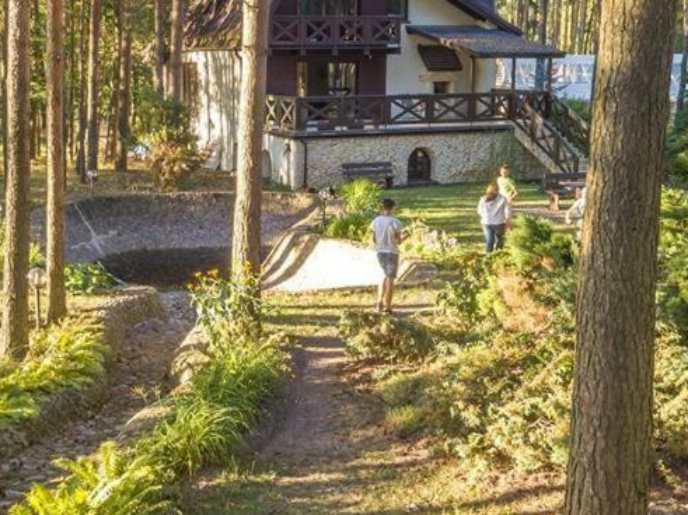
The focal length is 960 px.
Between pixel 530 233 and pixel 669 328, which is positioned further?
pixel 530 233

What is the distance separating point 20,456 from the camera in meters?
9.33

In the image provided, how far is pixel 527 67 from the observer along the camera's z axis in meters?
51.3

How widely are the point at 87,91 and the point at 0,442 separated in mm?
20400

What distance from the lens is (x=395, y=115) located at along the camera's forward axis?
30641mm

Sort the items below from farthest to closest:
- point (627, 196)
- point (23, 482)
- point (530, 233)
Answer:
1. point (530, 233)
2. point (23, 482)
3. point (627, 196)

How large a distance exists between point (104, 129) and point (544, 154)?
718 inches

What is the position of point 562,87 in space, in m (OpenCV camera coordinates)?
(9.59, -7.53, 42.75)

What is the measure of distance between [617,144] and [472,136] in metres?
25.6

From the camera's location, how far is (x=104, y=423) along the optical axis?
10661mm

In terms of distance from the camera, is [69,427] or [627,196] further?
[69,427]

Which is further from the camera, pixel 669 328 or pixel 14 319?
pixel 14 319

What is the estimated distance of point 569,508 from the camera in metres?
5.30

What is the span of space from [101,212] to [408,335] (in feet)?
45.3

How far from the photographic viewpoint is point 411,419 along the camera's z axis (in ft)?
31.4

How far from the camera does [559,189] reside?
23.6m

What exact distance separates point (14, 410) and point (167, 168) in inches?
661

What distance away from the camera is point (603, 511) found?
519 cm

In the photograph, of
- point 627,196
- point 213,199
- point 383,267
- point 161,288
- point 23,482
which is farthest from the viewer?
point 213,199

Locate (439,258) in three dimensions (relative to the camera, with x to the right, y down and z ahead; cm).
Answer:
(161, 1, 1650)

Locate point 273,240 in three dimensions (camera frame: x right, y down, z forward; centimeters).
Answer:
(-169, -42, 2281)

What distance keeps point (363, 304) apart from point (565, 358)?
5.71 meters

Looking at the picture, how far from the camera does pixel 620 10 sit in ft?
15.8
